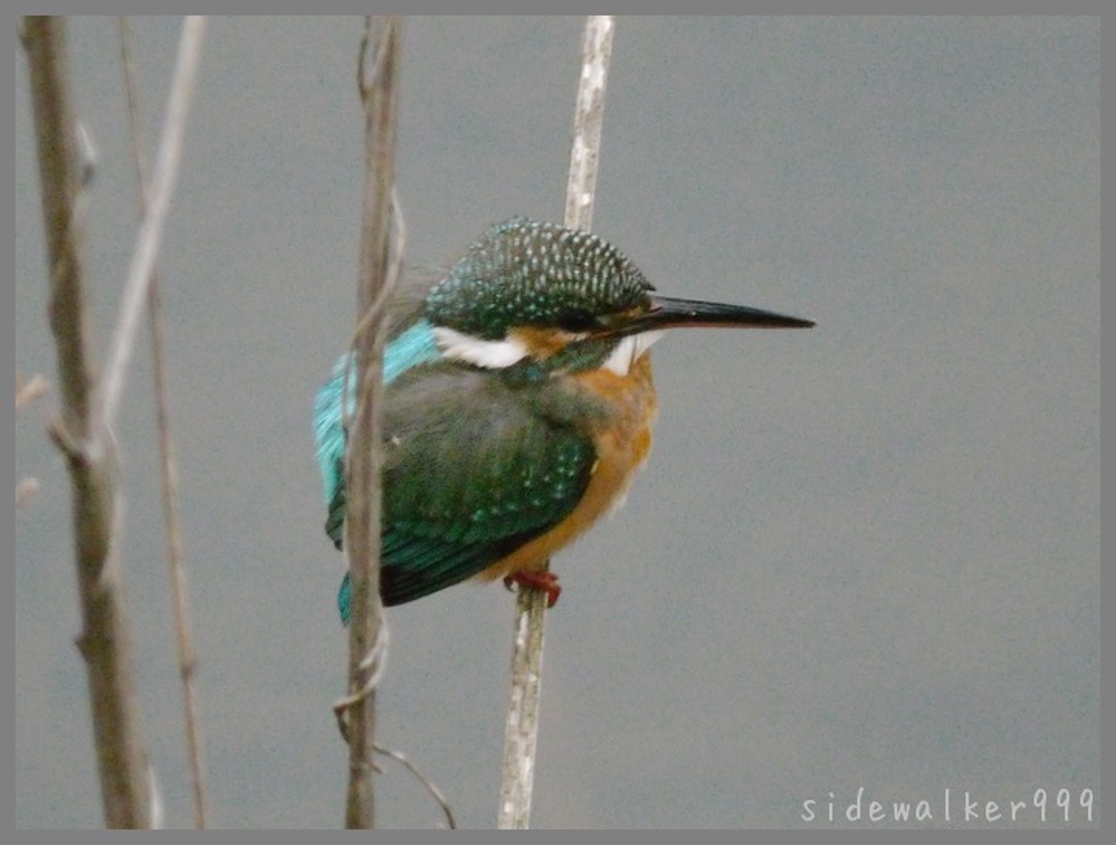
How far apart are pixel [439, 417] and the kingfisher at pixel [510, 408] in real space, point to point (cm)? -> 1.5 cm
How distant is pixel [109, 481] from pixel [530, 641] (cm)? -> 16.3 cm
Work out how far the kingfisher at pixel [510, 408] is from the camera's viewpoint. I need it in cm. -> 42.2 cm
